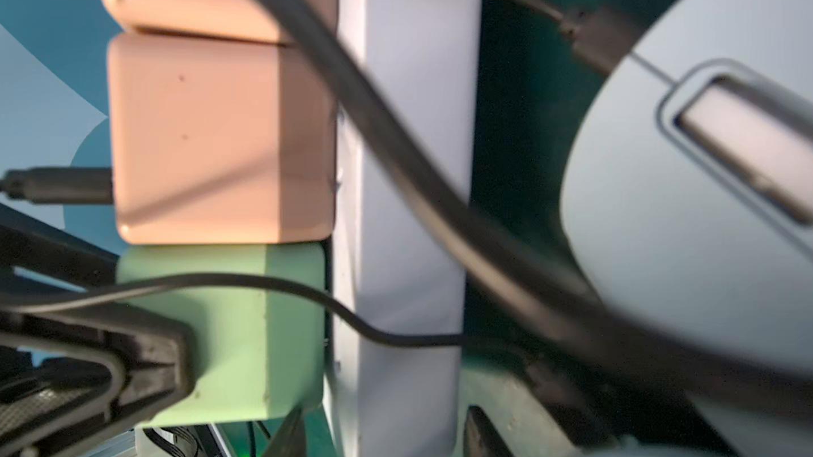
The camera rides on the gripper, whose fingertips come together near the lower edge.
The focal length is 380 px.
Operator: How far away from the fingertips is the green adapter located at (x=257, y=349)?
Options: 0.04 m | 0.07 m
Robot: 0.04 m
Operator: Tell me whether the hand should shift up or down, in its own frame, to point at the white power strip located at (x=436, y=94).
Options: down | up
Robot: up
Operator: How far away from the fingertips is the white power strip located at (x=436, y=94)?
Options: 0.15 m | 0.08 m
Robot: 0.08 m
